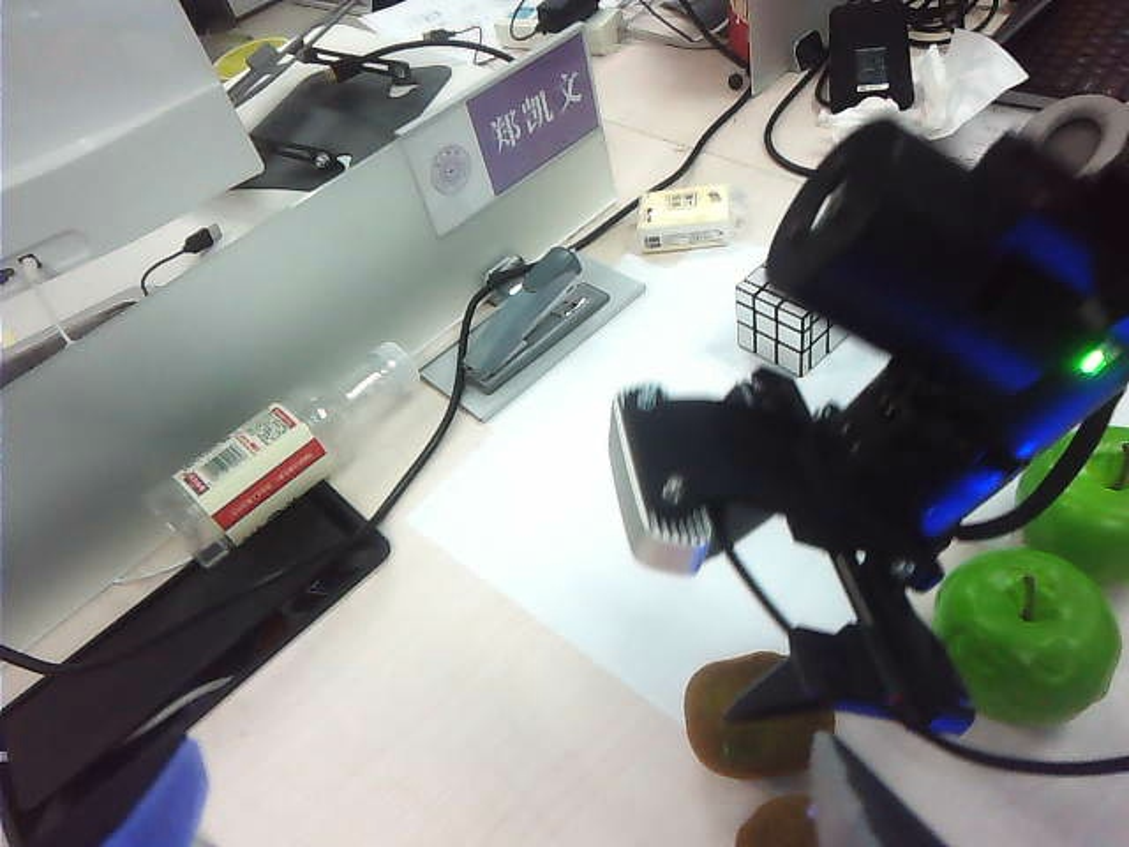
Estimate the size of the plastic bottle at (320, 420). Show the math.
Real size ≈ 19.7 cm
Endpoints: (176, 532), (405, 355)
Apparent size = √((405 - 176)² + (532 - 355)²) = 289 px
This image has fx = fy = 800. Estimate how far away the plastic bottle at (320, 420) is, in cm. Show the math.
Distance from the camera = focal length · real size / apparent size = 800 · 19.7 / 289 = 54.5 cm
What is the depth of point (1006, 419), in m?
0.256
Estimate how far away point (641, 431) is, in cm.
27.9
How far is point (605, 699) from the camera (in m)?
0.447
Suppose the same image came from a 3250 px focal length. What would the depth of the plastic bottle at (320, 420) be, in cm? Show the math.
Distance from the camera = focal length · real size / apparent size = 3250 · 19.7 / 289 = 221.5 cm
